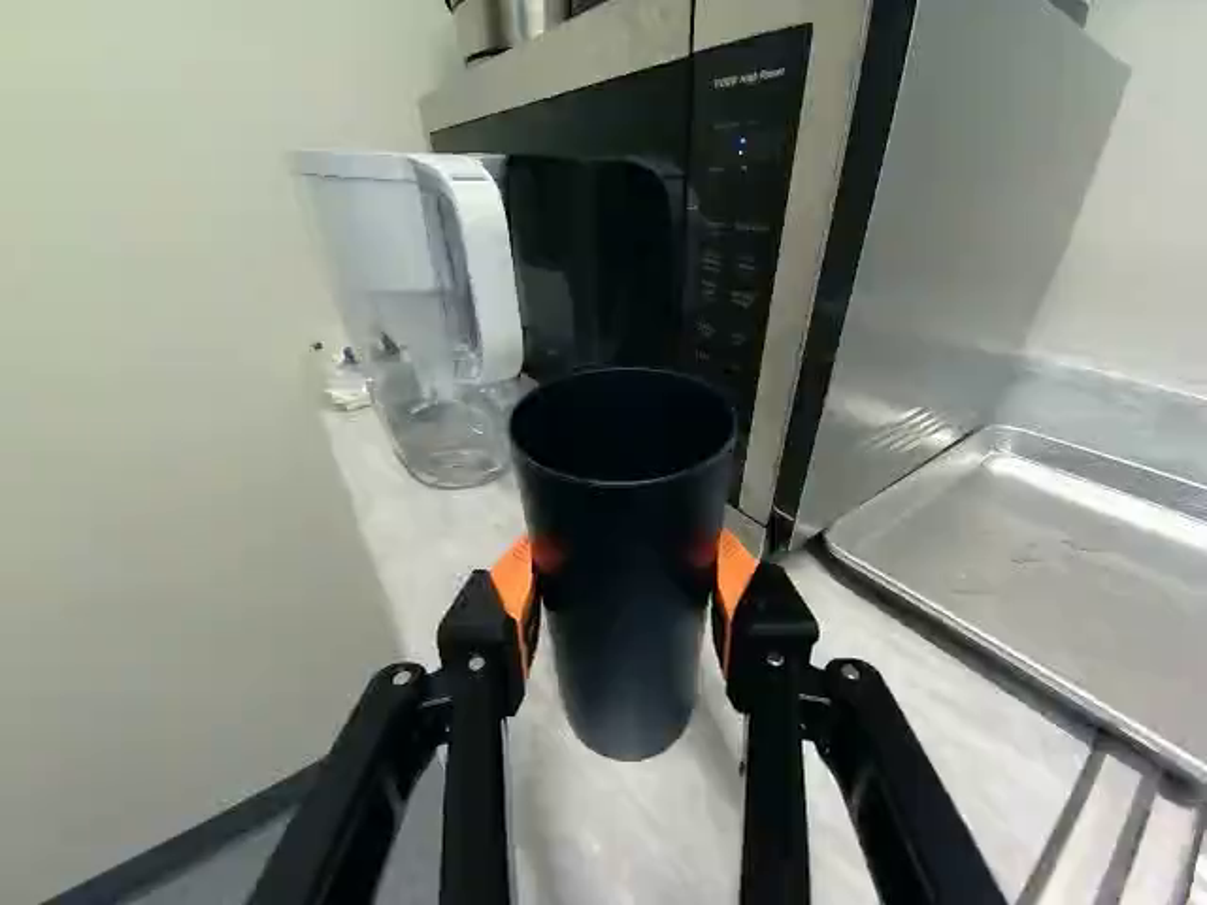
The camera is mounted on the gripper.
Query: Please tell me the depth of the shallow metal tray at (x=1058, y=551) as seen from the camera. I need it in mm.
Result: Looks like 331 mm.
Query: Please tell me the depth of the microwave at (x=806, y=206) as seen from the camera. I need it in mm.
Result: Looks like 184 mm.
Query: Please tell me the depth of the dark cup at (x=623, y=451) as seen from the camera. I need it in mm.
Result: Looks like 176 mm.
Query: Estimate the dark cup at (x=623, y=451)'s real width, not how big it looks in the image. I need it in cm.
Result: Approximately 5.8 cm.
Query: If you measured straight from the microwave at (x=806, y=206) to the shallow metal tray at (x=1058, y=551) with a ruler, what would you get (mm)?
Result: It's about 336 mm.
